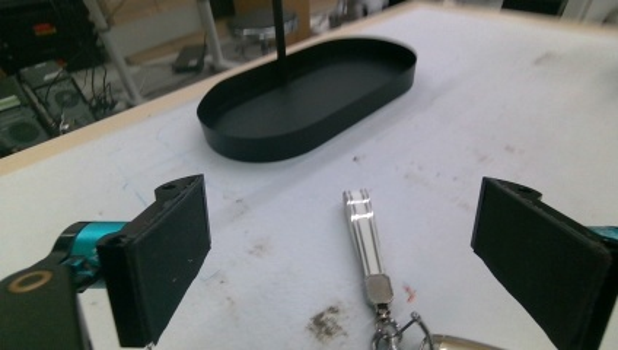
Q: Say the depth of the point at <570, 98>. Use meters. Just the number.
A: 0.358
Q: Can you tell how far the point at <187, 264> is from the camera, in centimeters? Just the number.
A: 8.3
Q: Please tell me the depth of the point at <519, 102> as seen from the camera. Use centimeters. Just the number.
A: 35.8
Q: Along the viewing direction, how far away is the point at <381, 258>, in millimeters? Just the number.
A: 211
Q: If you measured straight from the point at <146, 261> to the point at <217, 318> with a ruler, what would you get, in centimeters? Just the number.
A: 15.0
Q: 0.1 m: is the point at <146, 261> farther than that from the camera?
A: No.
